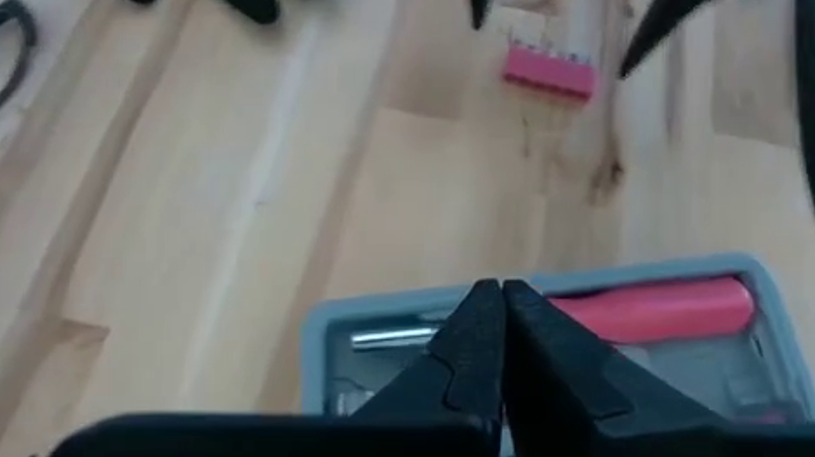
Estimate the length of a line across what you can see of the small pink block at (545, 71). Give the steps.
Real size ≈ 4.9 cm
Endpoints: (505, 61), (593, 84)
Size in pixels = √((593 − 505)² + (84 − 61)²) = 91 px
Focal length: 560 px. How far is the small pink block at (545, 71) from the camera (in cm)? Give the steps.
Depth = focal length × real size ÷ size in pixels = 560 × 4.9 ÷ 91 = 30.2 cm
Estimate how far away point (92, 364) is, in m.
0.244
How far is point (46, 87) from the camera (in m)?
0.294
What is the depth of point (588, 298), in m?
0.243
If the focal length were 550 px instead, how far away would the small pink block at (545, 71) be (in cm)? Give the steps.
Depth = focal length × real size ÷ size in pixels = 550 × 4.9 ÷ 91 = 29.6 cm
